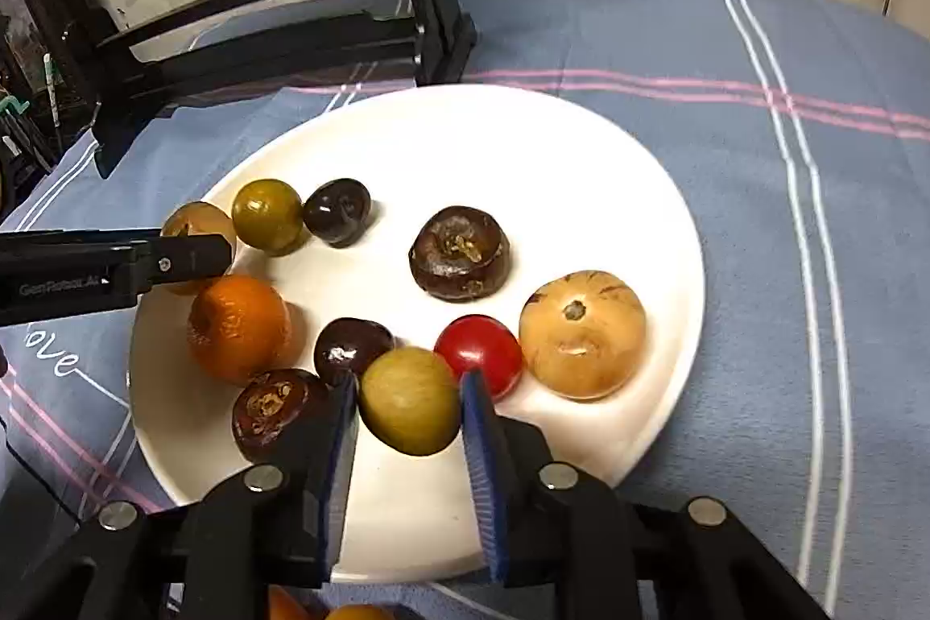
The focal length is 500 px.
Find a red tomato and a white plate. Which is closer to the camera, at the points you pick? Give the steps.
Red tomato: at (474, 341), depth ~ 16.7 cm
White plate: at (577, 196), depth ~ 21.9 cm
Compare the depths: 16.7 < 21.9
Answer: red tomato
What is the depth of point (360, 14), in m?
0.323
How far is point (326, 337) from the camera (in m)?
0.190
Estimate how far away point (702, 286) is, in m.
0.153
